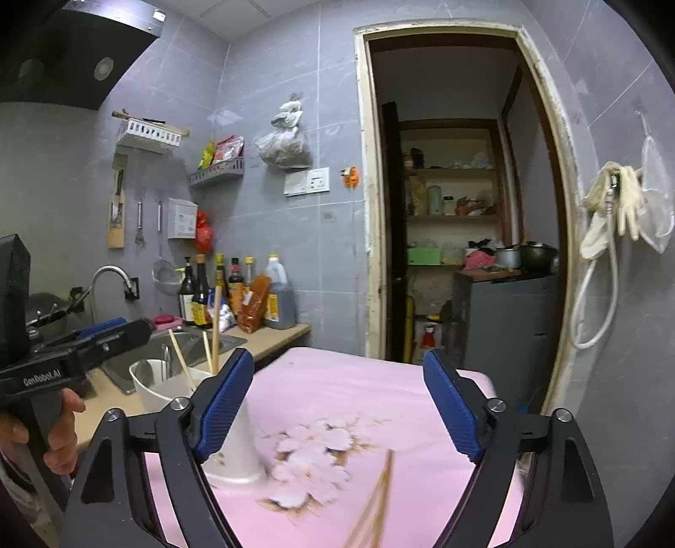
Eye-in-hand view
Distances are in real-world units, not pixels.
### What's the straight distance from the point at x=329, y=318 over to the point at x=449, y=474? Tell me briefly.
Straight line: 0.698 m.

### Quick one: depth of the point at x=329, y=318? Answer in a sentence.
I'd say 0.895 m.

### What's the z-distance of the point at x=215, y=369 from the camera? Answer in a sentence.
It's roughly 0.265 m from the lens.

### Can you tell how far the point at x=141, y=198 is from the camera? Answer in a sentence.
Its depth is about 0.745 m.

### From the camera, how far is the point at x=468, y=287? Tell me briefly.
Roughly 1.076 m.

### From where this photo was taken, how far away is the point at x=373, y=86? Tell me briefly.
0.777 m, roughly.

